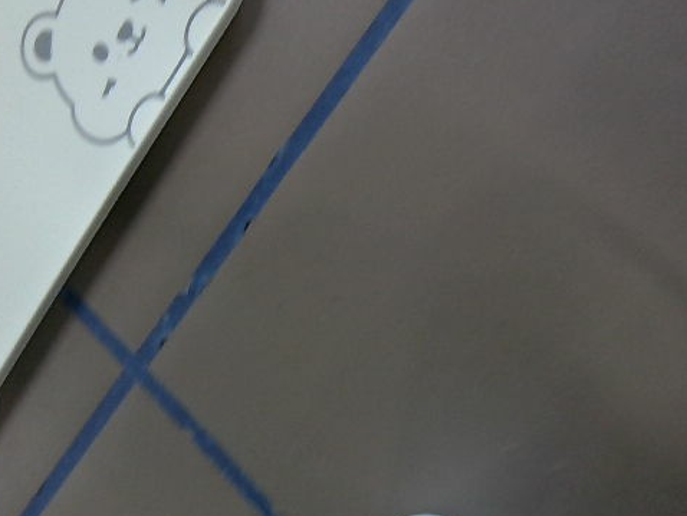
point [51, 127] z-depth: 36.6 cm
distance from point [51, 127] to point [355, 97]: 17.4 cm
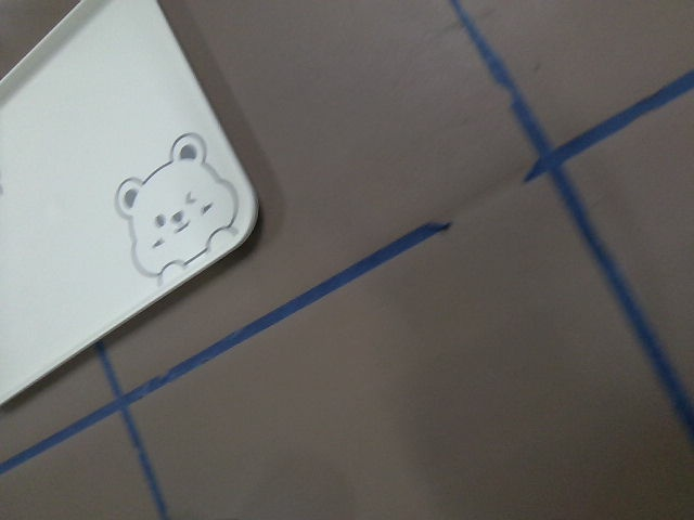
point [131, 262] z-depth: 43.3 cm
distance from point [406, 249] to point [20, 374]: 39.3 cm
